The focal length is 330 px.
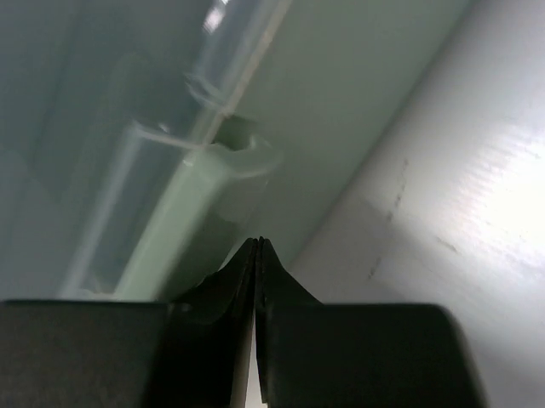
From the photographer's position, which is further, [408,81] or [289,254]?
[289,254]

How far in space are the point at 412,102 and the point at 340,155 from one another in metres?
0.05

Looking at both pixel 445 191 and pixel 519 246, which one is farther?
pixel 445 191

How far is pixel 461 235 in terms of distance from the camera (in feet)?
0.49

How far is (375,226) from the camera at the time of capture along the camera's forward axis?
0.18 m

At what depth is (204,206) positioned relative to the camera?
9.4 cm

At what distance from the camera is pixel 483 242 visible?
144 millimetres

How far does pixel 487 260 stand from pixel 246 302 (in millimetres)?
114

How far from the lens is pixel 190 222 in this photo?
0.310 ft

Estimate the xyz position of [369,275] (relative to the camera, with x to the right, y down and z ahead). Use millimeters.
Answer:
(51, 36, 178)

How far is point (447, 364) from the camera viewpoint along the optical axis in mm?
30

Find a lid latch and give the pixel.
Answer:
(231, 149)

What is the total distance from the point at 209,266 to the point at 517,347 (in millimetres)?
125

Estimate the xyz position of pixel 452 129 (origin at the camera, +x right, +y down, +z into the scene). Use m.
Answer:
(0.086, -0.038, 0.158)

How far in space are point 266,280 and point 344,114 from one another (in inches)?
3.89

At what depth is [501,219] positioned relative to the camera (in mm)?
140

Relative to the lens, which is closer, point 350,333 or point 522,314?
point 350,333

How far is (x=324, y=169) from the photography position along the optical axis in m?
0.17
